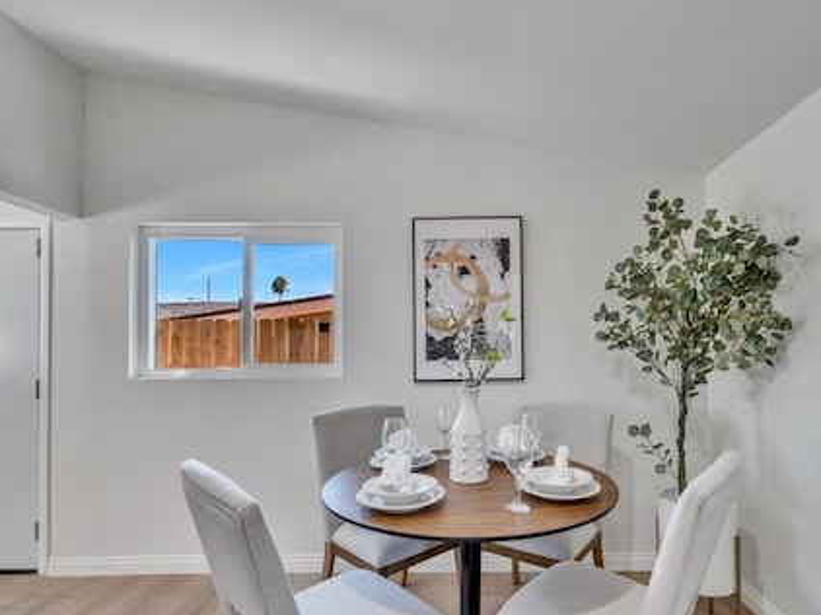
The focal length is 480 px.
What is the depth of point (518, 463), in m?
1.534
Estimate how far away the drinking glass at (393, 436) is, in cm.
170.2
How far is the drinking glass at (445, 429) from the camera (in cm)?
181.9
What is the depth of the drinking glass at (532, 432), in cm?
172.7
